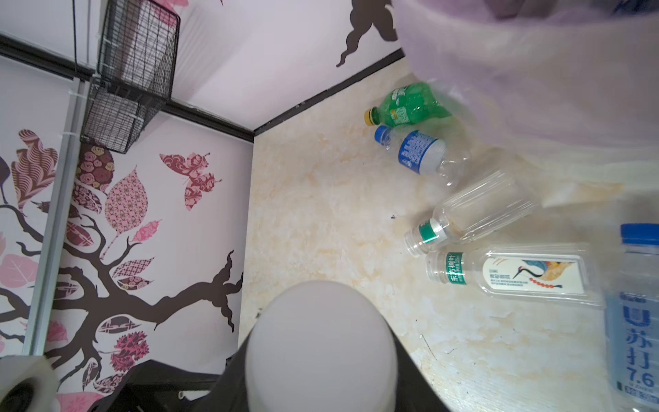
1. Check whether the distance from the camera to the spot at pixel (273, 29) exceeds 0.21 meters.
yes
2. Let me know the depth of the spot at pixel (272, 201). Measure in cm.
70.0 centimeters.
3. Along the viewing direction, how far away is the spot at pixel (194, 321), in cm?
71.0 centimeters.
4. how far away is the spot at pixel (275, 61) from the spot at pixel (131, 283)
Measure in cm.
65.2 centimeters
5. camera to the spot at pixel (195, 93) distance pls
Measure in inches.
Somewhere near 26.7 inches.
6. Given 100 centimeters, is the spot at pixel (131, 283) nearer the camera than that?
yes
